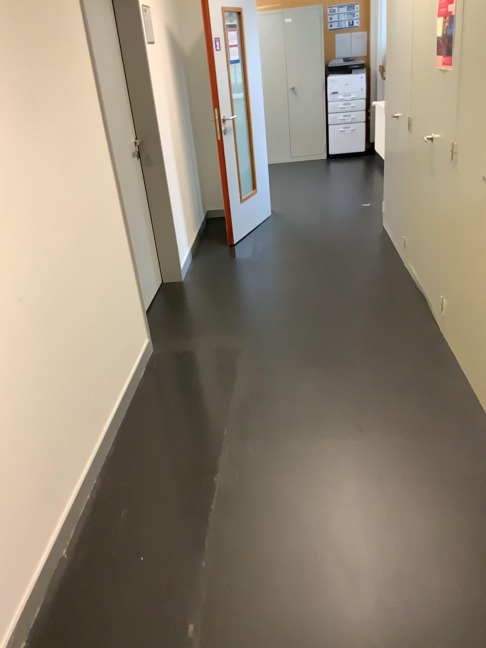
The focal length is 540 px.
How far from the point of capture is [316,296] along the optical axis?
3514 mm

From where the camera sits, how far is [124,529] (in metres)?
1.92

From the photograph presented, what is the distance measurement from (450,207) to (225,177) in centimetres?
219

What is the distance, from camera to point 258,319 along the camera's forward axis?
3.31 meters

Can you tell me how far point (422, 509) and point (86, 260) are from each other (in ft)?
5.23

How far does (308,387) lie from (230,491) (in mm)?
746

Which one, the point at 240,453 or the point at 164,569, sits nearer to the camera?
the point at 164,569

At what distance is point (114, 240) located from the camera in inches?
103

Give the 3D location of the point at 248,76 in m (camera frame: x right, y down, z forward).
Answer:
(0.05, -2.08, 4.64)

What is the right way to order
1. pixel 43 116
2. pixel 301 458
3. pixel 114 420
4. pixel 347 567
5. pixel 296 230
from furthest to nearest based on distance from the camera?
pixel 296 230
pixel 114 420
pixel 301 458
pixel 43 116
pixel 347 567

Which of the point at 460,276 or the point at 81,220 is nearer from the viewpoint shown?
the point at 81,220

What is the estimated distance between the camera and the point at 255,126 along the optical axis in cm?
481

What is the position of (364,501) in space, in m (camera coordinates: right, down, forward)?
(0.44, 0.66, 1.92)

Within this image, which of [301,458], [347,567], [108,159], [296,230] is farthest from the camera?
[296,230]

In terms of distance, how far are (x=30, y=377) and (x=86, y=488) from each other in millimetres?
628

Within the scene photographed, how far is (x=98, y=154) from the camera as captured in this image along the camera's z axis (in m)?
2.46

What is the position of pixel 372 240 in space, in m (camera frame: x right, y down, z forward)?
(1.06, -0.62, 4.38)

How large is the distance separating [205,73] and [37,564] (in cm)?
384

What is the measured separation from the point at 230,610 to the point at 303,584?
9.2 inches

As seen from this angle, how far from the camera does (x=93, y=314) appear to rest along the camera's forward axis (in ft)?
7.45

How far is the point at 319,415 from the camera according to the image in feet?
7.87

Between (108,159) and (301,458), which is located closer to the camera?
(301,458)

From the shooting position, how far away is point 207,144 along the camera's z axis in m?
4.74
